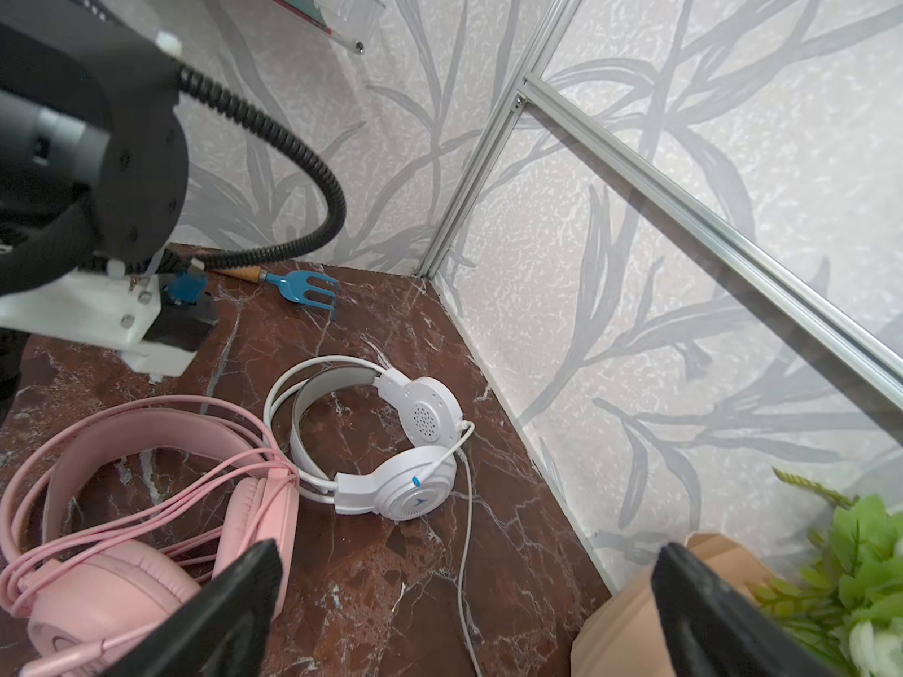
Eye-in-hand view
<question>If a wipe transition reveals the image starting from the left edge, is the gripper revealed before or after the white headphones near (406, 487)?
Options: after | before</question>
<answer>after</answer>
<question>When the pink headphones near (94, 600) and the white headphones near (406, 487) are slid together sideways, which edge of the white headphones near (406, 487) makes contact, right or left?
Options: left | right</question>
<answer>left</answer>
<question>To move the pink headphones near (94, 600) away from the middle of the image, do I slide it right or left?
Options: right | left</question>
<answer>left</answer>
